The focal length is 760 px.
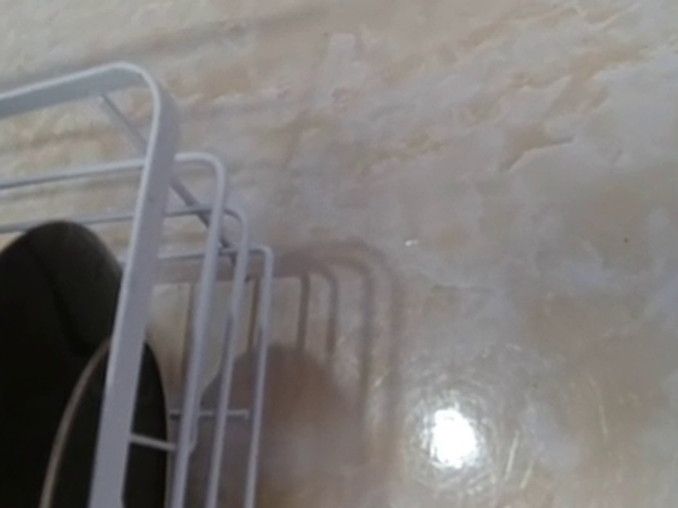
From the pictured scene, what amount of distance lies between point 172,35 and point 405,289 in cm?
18.9

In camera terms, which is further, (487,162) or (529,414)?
(487,162)

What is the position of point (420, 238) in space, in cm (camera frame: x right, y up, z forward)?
(3.0, 0.6, 27.9)

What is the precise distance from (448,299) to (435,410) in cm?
4.0

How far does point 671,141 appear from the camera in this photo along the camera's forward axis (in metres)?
0.26

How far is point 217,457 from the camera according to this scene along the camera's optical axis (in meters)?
0.23

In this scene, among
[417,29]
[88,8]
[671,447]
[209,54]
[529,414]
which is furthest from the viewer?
[88,8]

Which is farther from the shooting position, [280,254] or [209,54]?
[209,54]

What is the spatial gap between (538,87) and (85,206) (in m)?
0.21

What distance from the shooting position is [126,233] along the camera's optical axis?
335 mm

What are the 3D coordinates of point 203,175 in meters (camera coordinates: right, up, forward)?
(-0.059, 0.034, 0.330)

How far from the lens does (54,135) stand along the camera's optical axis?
0.38 m

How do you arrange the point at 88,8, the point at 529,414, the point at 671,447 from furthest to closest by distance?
the point at 88,8
the point at 529,414
the point at 671,447

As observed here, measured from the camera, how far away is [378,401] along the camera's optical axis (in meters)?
0.26

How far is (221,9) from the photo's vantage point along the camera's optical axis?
14.34 inches

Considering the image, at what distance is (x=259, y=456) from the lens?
273 mm

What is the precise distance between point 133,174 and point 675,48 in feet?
0.78

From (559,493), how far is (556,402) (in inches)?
1.17

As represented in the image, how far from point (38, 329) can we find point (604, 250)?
0.18 m

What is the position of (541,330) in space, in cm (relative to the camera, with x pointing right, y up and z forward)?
(6.8, -2.6, 25.0)

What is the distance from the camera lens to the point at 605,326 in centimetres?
24.2

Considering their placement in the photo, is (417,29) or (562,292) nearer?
(562,292)

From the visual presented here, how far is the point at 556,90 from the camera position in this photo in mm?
280
